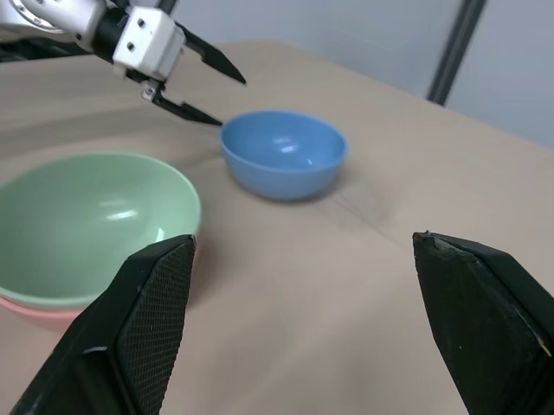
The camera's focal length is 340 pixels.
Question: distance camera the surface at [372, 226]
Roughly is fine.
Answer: 34cm.

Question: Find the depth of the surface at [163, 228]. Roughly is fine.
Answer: 27cm.

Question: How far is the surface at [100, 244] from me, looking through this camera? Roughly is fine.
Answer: 27cm.

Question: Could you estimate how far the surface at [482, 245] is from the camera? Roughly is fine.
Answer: 8cm.

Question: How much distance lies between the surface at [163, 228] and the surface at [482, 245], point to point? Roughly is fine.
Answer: 24cm.

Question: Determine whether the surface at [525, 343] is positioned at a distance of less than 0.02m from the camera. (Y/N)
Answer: N.

